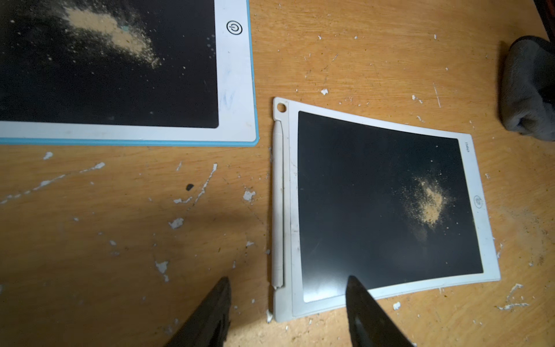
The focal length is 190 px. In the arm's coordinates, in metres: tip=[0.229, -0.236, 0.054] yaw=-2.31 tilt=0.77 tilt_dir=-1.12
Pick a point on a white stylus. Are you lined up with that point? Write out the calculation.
White stylus: pixel (278, 133)
Where the gripper would land if it went straight down: (261, 266)
Offset right in the picture ≈ 0.011 m
Offset up in the picture ≈ 0.095 m
Picture right, in the arm's axes = (cos(yaw), sin(yaw)) = (cos(-2.31), sin(-2.31)) = (-0.674, -0.739)
Picture up, in the arm's axes = (-sin(yaw), cos(yaw)) = (0.739, -0.674)
Move = offset right × picture right + offset up × picture up = 0.011 × (-0.674, -0.739) + 0.095 × (0.739, -0.674) = (0.063, -0.072) m
Goal = tip + move = (0.229, -0.236) + (0.063, -0.072) = (0.292, -0.308) m
Length of the move = √(0.063² + (-0.072)²) = 0.096 m
Lined up (within 0.02 m)? 0.096 ≥ 0.02, so no
